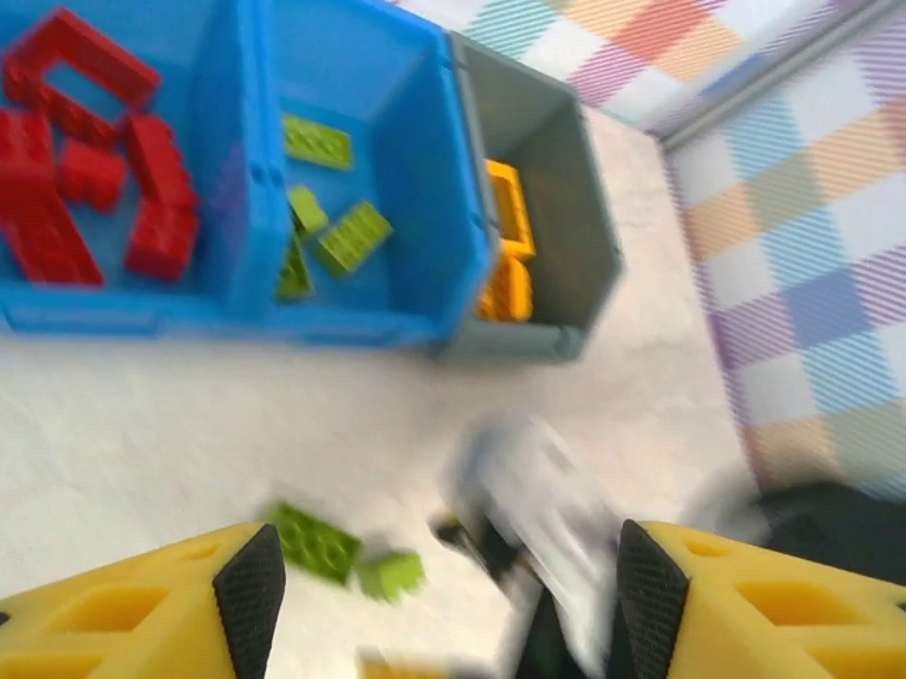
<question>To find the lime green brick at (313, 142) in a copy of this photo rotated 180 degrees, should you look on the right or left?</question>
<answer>Right</answer>
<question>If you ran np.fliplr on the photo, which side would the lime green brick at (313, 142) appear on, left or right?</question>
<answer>Right</answer>
